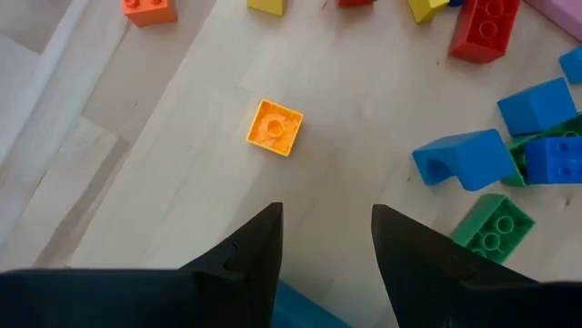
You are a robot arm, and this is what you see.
**Question:** To keep a tool well away from the small orange block at [275, 126], on which side of the red block at [487, 16] should it wait, left or right in the image?
(1) right (2) left
**Answer:** 1

**Question:** Suppose the image is rotated 180 degrees. Which of the small orange block at [275, 126] or the red block at [487, 16] would end up nearer the bottom edge?
(1) the red block (2) the small orange block
**Answer:** 1

**Question:** In the camera image, the small yellow block at [427, 13] is present on which side of the small orange block at [275, 126]: right or left?
(1) left (2) right
**Answer:** 2

**Question:** Which vertical rule-of-thirds line is the red block at [487, 16] nearer to: right or left?
(1) right (2) left
**Answer:** 1

**Question:** From the camera's view, which way should the gripper move to reach the small yellow block at [427, 13]: left or right?
(1) left (2) right
**Answer:** 2

